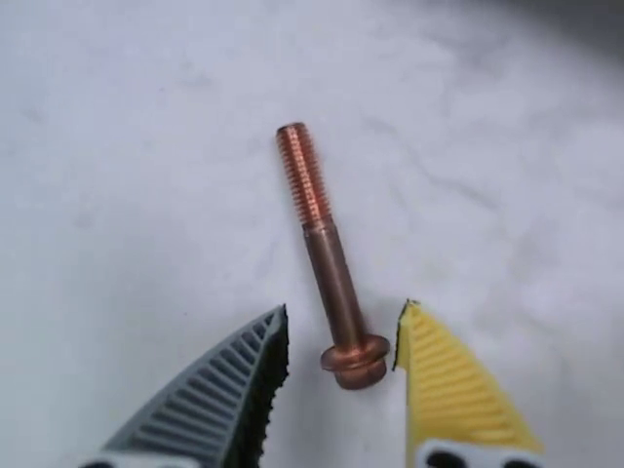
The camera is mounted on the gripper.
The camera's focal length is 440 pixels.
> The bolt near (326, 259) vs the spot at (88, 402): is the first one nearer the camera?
yes
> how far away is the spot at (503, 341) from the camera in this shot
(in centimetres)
13.2cm
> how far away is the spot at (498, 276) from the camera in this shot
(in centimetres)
12.8cm
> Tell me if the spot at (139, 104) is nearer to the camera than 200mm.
yes
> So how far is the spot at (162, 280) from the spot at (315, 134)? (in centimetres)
7.1cm
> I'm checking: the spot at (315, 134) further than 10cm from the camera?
yes
